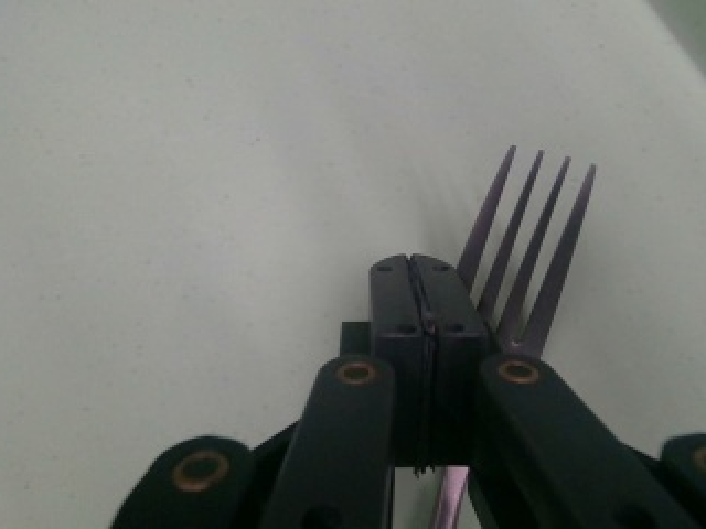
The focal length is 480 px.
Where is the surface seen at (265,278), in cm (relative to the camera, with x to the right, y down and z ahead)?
(-2.2, 0.4, 12.0)

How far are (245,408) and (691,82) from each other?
0.140 meters

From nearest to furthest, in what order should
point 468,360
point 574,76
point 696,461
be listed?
1. point 696,461
2. point 468,360
3. point 574,76

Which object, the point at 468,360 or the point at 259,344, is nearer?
the point at 468,360

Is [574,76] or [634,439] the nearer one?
[634,439]

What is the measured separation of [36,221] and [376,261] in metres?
0.090

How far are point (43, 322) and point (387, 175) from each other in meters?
0.094

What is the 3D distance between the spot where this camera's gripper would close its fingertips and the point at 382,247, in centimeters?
1.4

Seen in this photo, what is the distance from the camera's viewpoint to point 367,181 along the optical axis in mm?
124

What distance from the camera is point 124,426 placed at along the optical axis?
0.114 m

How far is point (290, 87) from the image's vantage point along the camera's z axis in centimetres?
13.2

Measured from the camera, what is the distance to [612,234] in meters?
0.116

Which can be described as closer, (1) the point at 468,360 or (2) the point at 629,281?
(1) the point at 468,360

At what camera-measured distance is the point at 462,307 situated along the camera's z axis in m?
0.080

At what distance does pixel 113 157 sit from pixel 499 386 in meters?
0.117

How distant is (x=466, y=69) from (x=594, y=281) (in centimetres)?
6.5

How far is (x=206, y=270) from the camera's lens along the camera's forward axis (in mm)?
122

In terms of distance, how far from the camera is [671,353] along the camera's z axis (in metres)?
0.109

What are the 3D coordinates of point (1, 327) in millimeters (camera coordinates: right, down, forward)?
(-88, 16, 122)

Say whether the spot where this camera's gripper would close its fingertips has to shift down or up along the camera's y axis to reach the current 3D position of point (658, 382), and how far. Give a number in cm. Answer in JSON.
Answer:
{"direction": "down", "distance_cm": 2.1}

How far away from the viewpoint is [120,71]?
0.137 m

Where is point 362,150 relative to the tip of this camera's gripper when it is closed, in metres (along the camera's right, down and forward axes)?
(-0.010, -0.036, 0.014)

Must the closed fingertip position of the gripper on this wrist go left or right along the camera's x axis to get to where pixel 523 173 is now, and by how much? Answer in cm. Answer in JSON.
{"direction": "right", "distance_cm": 3.1}

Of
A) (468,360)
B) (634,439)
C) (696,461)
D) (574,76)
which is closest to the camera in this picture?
(696,461)

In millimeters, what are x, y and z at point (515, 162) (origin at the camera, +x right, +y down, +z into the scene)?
(42, -26, 122)

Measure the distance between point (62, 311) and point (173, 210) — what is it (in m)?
0.037

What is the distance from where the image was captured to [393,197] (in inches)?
4.82
